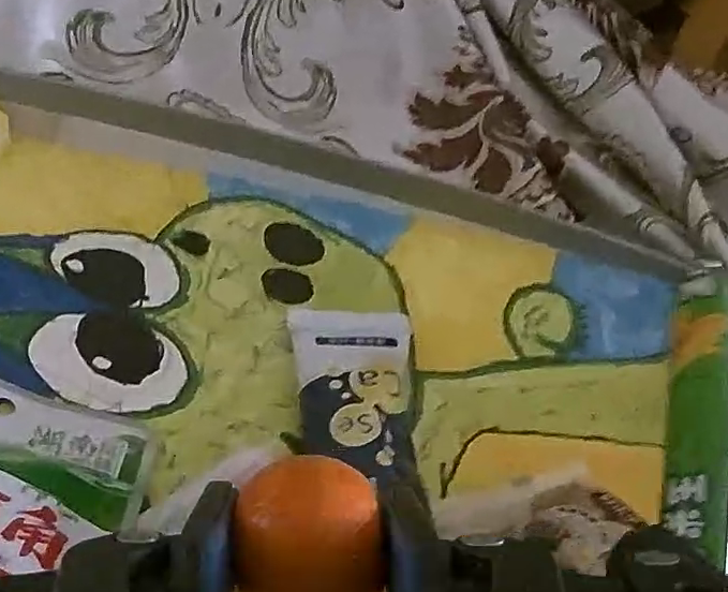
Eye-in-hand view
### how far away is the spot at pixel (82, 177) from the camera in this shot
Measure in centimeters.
The depth is 32.1 cm.

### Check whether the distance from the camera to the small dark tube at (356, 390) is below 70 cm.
yep

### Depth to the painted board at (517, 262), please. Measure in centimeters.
The depth is 35.1 cm.

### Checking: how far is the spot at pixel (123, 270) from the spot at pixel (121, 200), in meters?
Estimated: 0.040 m.

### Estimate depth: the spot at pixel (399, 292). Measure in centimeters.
That's 32.6 cm.

